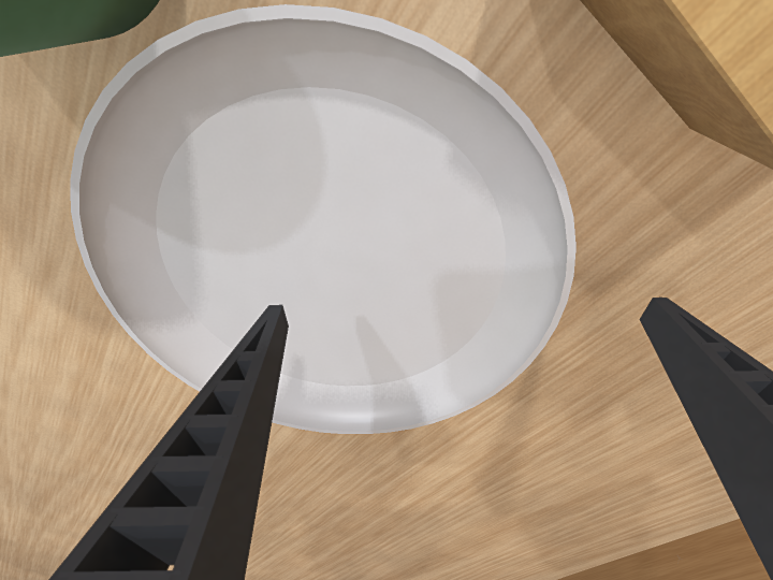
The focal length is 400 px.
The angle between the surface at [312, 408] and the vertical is 53°.
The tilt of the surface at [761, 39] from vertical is 90°.
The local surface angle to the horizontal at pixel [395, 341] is 0°.
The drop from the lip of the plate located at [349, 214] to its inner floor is 11 millimeters.
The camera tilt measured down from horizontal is 53°.
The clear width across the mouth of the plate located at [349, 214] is 136 millimeters.
